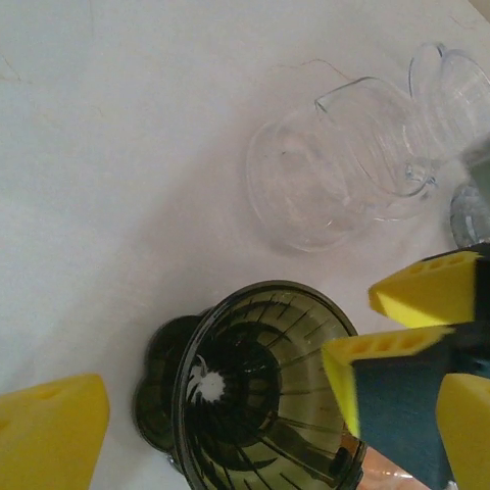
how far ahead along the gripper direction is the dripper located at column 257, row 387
11.1 cm
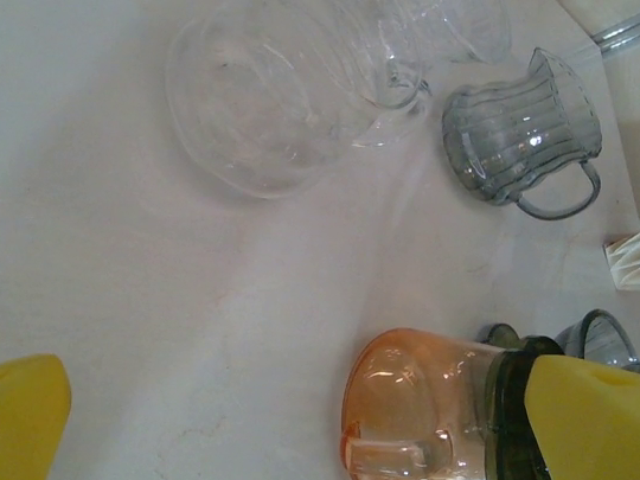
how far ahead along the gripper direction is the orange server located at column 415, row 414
8.5 cm
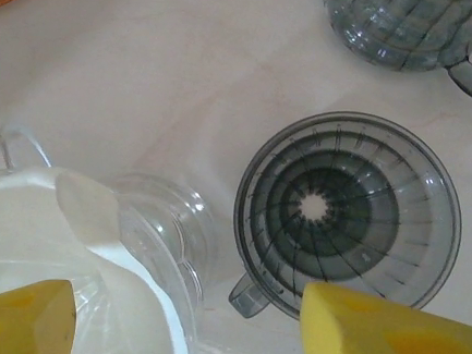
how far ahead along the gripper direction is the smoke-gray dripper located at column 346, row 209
15.6 cm
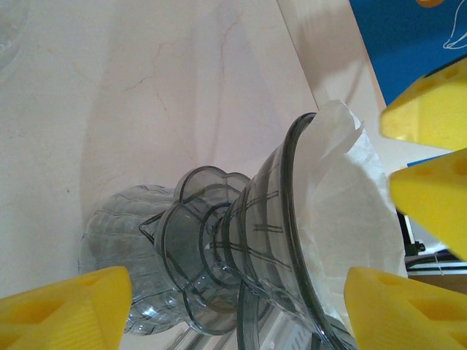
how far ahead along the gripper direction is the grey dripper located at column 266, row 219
1.7 cm
